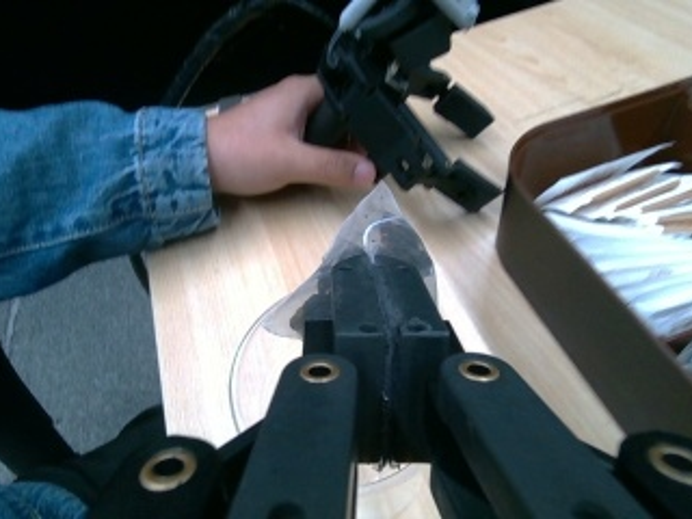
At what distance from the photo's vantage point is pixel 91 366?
1.005m

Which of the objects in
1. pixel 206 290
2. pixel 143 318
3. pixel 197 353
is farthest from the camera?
pixel 143 318

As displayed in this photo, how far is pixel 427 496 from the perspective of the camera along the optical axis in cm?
20.0

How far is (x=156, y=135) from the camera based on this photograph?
0.872 ft

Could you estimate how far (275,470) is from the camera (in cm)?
5.2

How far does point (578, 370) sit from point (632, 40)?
335mm

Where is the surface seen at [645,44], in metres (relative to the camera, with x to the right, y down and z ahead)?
(0.254, -0.183, 0.404)

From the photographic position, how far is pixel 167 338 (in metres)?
0.266

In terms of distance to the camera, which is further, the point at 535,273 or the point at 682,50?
the point at 682,50

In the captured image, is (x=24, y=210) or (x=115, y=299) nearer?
(x=24, y=210)

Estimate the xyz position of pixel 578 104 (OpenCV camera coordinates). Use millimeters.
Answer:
(178, -119, 363)

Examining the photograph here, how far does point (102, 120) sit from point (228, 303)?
0.128m

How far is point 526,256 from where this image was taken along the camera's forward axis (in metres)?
0.238

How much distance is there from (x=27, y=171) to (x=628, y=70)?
0.435 metres

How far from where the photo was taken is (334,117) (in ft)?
0.947

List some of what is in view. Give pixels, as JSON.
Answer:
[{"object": "clear packet", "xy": [373, 238]}]

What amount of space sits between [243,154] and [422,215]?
0.397ft

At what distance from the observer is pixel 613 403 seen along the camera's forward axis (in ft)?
0.679
